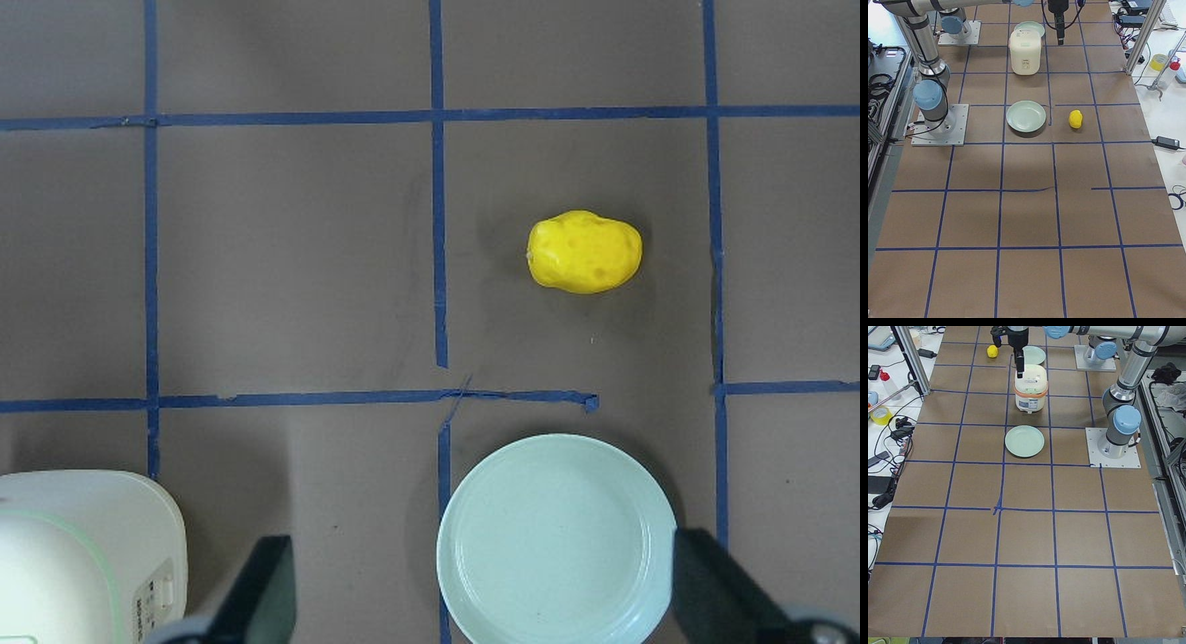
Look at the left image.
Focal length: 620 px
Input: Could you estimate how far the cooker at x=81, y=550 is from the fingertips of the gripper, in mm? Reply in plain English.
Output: Right now, the cooker at x=81, y=550 is 315 mm from the gripper tips.
